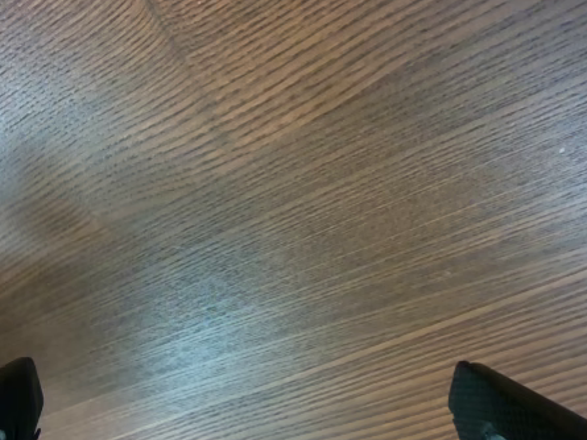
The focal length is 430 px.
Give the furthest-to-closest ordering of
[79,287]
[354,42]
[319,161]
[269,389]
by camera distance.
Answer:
[269,389] > [79,287] > [319,161] > [354,42]

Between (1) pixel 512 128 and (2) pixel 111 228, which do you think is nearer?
(1) pixel 512 128

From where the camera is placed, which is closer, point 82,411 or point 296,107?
point 296,107

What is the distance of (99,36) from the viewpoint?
0.155 metres

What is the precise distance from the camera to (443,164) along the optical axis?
0.585ft

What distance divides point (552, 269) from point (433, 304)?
5.3 centimetres

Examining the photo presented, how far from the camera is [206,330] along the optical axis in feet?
0.724

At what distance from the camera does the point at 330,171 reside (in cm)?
18.0

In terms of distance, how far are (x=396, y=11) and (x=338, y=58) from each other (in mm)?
24

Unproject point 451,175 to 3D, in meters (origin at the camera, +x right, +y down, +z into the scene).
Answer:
(0.064, -0.018, 0.181)

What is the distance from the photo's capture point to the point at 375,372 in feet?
0.764

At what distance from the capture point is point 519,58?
160 mm

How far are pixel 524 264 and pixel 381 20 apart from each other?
124 mm

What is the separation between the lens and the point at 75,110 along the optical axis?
6.59 inches

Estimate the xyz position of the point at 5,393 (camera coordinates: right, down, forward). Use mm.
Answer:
(-55, 33, 76)

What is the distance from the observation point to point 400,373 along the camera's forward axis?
0.764 ft

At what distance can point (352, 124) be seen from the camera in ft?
0.561

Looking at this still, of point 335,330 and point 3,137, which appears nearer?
point 3,137

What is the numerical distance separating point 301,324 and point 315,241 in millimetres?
49

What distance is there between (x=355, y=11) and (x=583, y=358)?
0.666 feet

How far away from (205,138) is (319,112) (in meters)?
0.047

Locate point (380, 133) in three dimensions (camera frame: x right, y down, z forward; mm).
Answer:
(34, -34, 173)

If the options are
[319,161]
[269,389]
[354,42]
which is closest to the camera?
[354,42]
